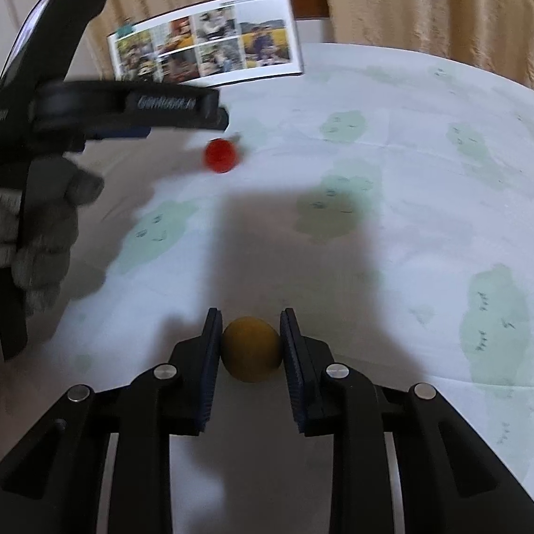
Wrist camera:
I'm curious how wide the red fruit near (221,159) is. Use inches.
1.0 inches
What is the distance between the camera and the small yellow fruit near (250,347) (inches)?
4.1 inches
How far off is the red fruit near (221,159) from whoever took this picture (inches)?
8.4 inches
